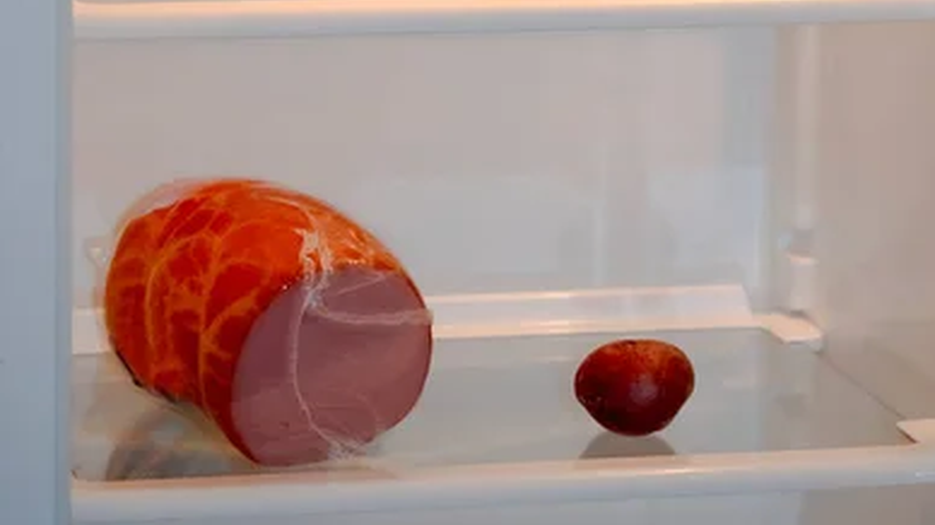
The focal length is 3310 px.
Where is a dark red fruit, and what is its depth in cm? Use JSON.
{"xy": [634, 386], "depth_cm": 172.0}
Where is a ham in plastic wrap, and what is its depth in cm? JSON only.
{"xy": [268, 319], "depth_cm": 163.4}
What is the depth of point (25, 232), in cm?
150.4
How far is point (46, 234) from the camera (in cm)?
150.7
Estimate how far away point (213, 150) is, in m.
1.906
